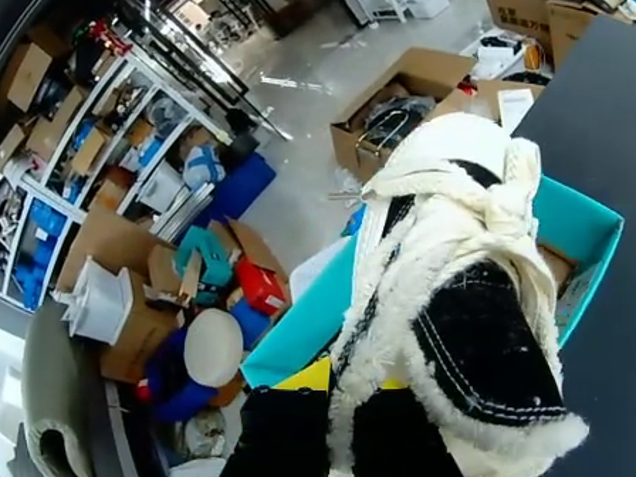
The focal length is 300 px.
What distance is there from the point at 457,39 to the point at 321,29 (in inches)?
89.60

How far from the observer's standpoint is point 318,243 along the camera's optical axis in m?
1.617

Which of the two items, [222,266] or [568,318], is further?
[222,266]

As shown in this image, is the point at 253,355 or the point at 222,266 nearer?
the point at 253,355

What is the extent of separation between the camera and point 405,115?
1.228 meters

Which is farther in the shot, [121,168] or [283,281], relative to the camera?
[121,168]

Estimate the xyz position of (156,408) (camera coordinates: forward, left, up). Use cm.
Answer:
(119.2, 84.5, -84.7)

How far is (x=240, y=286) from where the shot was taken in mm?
1388

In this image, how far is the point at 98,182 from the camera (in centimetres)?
187.3

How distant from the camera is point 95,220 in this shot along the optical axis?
4.474 feet

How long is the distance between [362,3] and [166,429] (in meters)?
3.979

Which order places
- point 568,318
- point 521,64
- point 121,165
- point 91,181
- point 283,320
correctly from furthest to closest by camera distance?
point 121,165, point 91,181, point 521,64, point 283,320, point 568,318

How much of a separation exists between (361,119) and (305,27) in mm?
3482

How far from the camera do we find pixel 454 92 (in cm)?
108.4

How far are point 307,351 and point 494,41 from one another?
1810 millimetres

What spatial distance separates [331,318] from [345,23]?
12.627ft

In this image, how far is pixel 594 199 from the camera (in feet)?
0.909

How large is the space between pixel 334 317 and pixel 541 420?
292 mm

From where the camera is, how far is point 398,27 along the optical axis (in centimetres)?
231.9

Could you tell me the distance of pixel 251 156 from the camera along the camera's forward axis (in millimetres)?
2047

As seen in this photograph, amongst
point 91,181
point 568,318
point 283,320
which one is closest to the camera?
point 568,318

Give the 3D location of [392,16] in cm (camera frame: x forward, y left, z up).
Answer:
(238.7, -70.3, 229.5)

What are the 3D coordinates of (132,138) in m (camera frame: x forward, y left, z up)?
(1.846, 1.394, 0.753)
